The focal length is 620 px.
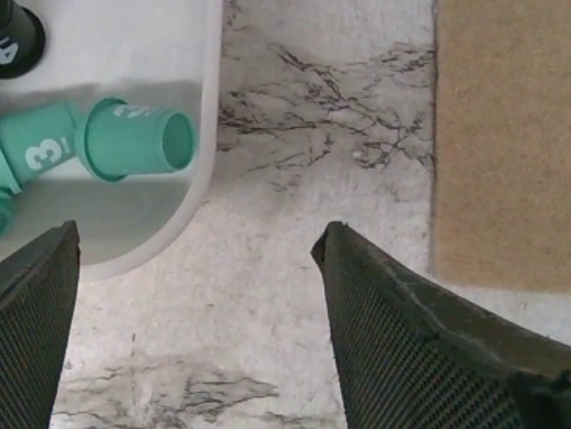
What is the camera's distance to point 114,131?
23.7cm

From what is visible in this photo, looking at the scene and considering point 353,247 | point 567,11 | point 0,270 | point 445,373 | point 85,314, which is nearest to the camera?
point 445,373

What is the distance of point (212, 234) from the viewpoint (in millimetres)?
273

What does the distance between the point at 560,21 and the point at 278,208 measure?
157 mm

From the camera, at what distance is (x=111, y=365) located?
26.2cm

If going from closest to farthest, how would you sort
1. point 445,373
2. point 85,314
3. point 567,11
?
point 445,373
point 85,314
point 567,11

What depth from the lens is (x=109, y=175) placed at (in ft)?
0.823

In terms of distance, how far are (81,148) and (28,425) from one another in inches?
6.02

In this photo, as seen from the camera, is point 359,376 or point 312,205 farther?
point 312,205

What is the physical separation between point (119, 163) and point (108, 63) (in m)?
0.067

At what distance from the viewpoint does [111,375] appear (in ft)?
0.859

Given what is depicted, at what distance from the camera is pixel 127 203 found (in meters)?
0.271

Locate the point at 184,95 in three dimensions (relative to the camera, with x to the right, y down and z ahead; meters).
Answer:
(-0.047, -0.055, 0.280)

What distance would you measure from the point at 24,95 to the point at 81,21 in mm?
46

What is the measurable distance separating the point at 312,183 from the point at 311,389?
8.9 cm

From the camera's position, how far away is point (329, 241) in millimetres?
146

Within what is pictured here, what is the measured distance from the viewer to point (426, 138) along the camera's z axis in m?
0.289

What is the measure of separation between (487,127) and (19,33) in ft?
0.689

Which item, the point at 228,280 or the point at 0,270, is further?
the point at 228,280

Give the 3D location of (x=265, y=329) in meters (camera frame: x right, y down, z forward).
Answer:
(-0.009, 0.050, 0.270)

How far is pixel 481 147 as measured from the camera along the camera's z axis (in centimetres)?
28.2

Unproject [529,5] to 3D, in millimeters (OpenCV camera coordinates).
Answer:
(113, -97, 292)

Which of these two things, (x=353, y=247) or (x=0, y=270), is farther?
(x=353, y=247)
